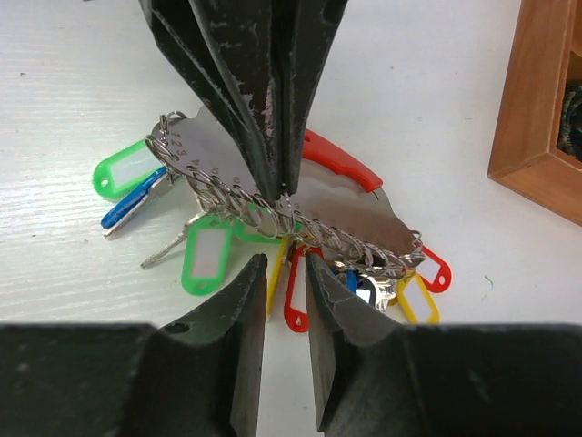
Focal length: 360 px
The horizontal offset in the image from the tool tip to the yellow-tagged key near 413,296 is 80 millimetres right.
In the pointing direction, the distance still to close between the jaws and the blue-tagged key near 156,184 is 53 millimetres.
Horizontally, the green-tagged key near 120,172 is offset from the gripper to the left.
